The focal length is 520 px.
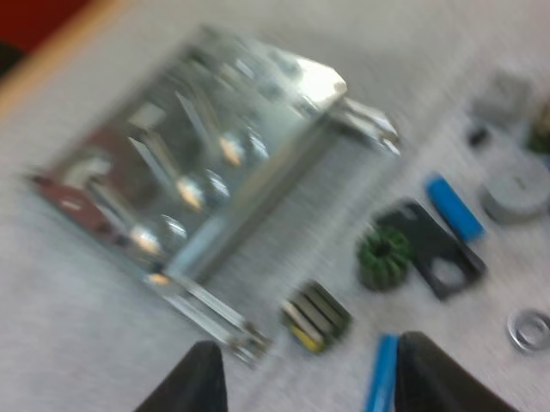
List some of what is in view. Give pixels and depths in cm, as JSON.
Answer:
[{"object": "fixture", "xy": [198, 164], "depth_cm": 43.5}]

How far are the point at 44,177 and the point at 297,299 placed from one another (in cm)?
25.5

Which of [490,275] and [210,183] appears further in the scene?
[210,183]

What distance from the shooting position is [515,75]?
1.590 ft

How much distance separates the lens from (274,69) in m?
0.476

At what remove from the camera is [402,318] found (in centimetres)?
38.3

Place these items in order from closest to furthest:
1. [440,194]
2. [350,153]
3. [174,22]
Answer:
[440,194] < [350,153] < [174,22]

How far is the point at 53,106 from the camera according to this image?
1.947ft

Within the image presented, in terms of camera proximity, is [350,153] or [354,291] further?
[350,153]

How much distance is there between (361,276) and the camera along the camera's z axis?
1.279ft

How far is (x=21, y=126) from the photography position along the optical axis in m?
0.586

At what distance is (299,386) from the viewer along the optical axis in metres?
0.372

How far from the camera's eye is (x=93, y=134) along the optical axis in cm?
47.8

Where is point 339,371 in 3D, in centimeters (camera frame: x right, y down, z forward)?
(3.7, 11.0, 37.2)

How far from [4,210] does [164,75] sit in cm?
20.8

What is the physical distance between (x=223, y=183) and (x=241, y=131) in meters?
0.053

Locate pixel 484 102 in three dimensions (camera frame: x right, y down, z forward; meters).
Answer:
(0.167, -0.096, 0.445)

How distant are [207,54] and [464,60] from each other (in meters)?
0.248
